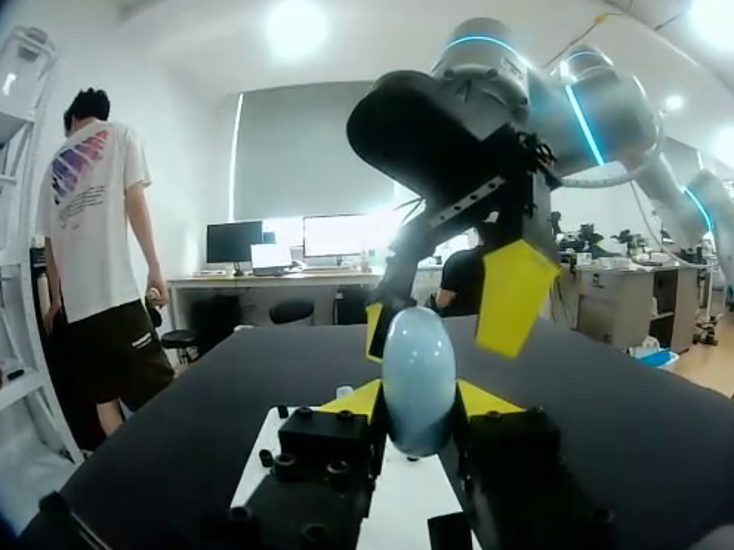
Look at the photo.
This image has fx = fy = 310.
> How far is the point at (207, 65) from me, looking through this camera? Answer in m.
1.94m
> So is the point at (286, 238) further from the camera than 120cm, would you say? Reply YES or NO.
YES
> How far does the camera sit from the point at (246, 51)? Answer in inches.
73in
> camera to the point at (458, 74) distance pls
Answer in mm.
192mm
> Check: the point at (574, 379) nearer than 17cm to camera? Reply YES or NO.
NO
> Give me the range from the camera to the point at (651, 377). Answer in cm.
25cm
